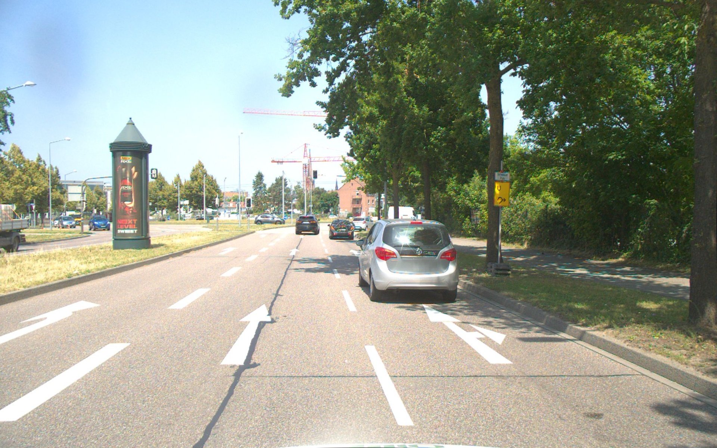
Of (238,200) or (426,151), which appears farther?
(238,200)

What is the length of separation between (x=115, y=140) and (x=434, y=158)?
47.3ft

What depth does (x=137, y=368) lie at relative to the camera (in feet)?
20.1

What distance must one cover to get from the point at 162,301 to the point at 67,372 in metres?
5.32

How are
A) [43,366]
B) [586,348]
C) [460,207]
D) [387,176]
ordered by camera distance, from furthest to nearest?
[460,207]
[387,176]
[586,348]
[43,366]

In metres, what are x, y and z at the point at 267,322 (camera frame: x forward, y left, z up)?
(9.10, 1.46, -1.47)

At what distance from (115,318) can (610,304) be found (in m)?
8.21

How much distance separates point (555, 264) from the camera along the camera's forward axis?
64.0ft

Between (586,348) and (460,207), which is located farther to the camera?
(460,207)

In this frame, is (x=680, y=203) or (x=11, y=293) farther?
(x=680, y=203)

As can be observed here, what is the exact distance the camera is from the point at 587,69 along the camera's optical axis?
12.1 m

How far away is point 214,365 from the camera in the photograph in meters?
6.41

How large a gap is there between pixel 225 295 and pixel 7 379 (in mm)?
6408

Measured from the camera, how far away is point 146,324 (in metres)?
8.81

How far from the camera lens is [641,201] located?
2027 centimetres

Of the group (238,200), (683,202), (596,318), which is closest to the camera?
(596,318)

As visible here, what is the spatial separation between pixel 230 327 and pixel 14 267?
1037 centimetres

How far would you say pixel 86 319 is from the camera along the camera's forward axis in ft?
29.7

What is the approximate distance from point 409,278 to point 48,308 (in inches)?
242

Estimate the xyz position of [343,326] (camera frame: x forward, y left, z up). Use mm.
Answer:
(8863, 313, -1494)

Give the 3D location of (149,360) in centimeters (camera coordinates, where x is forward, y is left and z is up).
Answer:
(646, 231, -143)

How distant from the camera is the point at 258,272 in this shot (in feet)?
57.9

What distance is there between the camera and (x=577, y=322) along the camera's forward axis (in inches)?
345
